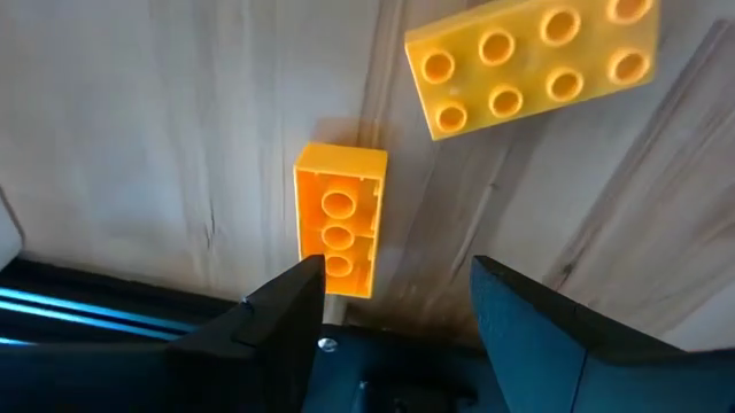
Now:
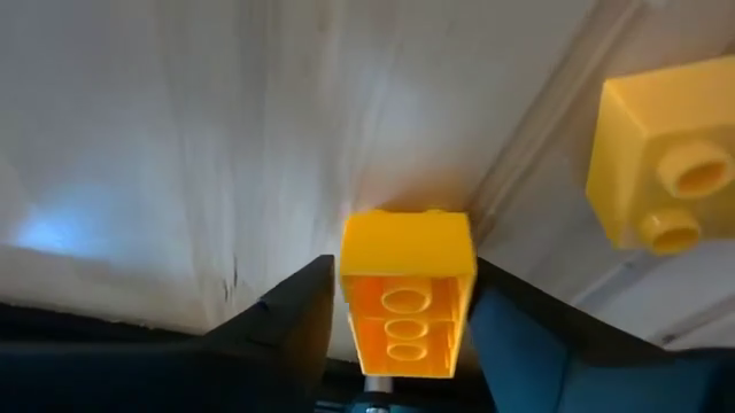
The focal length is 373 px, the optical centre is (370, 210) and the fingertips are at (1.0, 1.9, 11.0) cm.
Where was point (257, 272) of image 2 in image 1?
[228, 219]
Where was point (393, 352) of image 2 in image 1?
[329, 266]
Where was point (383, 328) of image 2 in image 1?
[321, 235]
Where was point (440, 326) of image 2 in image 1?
[362, 239]
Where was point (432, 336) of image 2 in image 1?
[356, 250]
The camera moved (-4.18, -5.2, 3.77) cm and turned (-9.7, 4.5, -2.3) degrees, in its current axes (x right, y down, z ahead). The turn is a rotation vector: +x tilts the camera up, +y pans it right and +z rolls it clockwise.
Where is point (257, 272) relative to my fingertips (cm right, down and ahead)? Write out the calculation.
In image 1: (228, 219)
Lens distortion: small
Without the rotation = (228, 219) rotated by (9.7, -4.5, 2.3) degrees = (192, 148)
Disparity in y = 148 - 272 = -124 px
Pixels from centre = 148 - 210 = -62 px
Depth = (focal length * move down - pixels from centre * move ahead) / disparity = (373 * (-5.2) - (-62) * 3.77) / (-124) = (-1939.6 - (-233.74)) / (-124) = -1705.86 / (-124) = 13.8 cm
Right of the camera = (x - centre x) * depth / focal length = (257 - 370) * 13.8 / 373 = -4.2 cm
Down from the camera = (y - centre y) * depth / focal length = (272 - 210) * 13.8 / 373 = 2.3 cm
From the fingertips = (right, down, depth) - fingertips = (-4.2, 2.3, 13.8) - (1.0, 1.9, 11.0) = (-5.2, 0.4, 2.8) cm
If I closed now, would that point be between the fingertips? no
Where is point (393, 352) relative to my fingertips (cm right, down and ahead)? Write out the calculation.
In image 1: (329, 266)
Lens distortion: small
Without the rotation = (329, 266) rotated by (9.7, -4.5, 2.3) degrees = (299, 200)
Disparity in y = 200 - 352 = -152 px
Pixels from centre = 200 - 210 = -10 px
Depth = (focal length * move down - pixels from centre * move ahead) / disparity = (373 * (-5.2) - (-10) * 3.77) / (-152) = (-1939.6 - (-37.7)) / (-152) = -1901.9 / (-152) = 12.5 cm
Right of the camera = (x - centre x) * depth / focal length = (393 - 370) * 12.5 / 373 = 0.8 cm
Down from the camera = (y - centre y) * depth / focal length = (352 - 210) * 12.5 / 373 = 4.8 cm
From the fingertips = (right, down, depth) - fingertips = (0.8, 4.8, 12.5) - (1.0, 1.9, 11.0) = (-0.2, 2.9, 1.5) cm
If I closed now, would that point be between the fingertips? no
